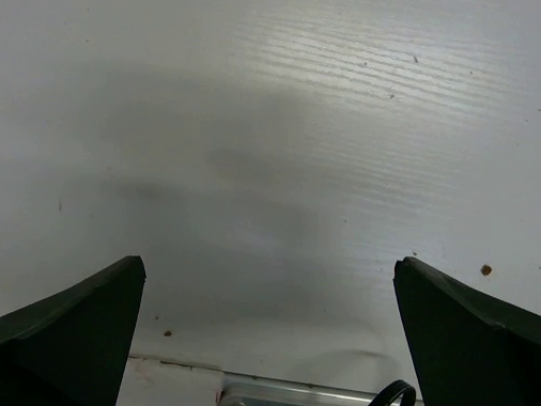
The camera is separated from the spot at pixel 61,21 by 20.0 centimeters.
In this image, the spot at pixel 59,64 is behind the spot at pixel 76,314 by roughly 10.9 centimeters.
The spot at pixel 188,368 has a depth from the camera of 23.8 centimeters.
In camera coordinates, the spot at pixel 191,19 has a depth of 19.8 centimeters.
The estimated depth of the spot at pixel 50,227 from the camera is 22.4 centimeters.
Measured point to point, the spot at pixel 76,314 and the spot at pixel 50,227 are 14.8 centimeters apart.
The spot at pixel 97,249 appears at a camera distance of 22.6 centimeters.
